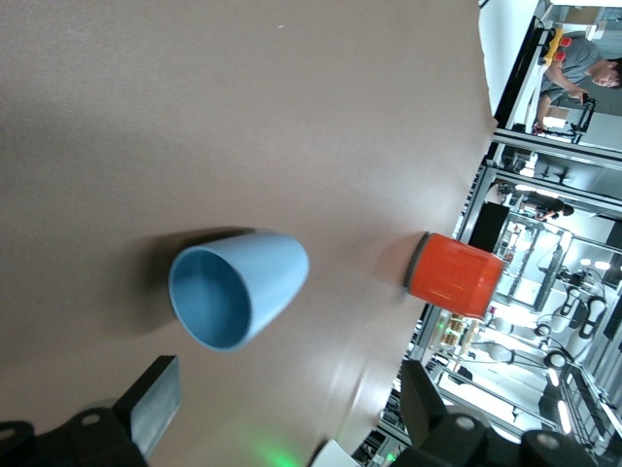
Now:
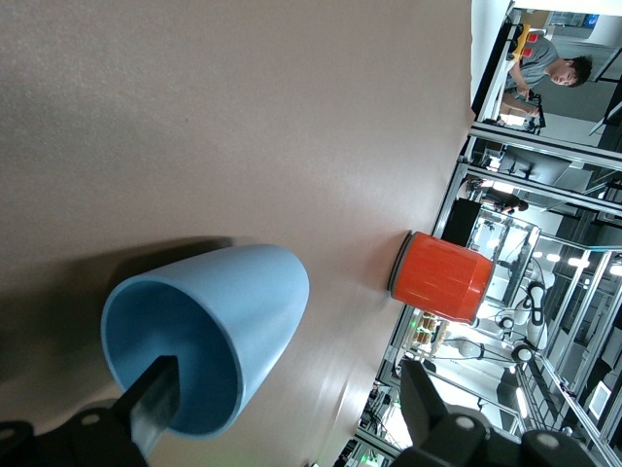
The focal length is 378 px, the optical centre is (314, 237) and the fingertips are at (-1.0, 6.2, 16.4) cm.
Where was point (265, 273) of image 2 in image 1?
[271, 251]
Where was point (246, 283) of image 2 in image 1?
[259, 259]
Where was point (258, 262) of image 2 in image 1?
[266, 243]
